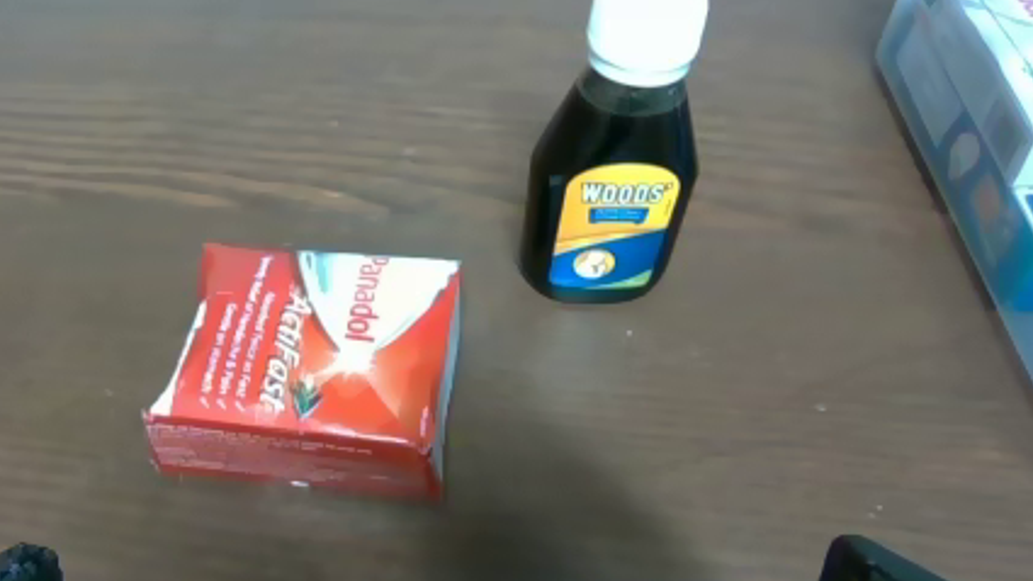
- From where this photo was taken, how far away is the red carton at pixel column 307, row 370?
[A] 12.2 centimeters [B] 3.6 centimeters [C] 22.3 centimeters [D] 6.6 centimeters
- [C] 22.3 centimeters
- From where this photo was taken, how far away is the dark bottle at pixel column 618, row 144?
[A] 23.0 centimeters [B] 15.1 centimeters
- [A] 23.0 centimeters
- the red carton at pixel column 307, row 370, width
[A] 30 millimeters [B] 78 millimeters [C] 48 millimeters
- [B] 78 millimeters
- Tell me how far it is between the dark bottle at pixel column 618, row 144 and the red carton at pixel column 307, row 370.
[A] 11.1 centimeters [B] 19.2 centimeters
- [A] 11.1 centimeters
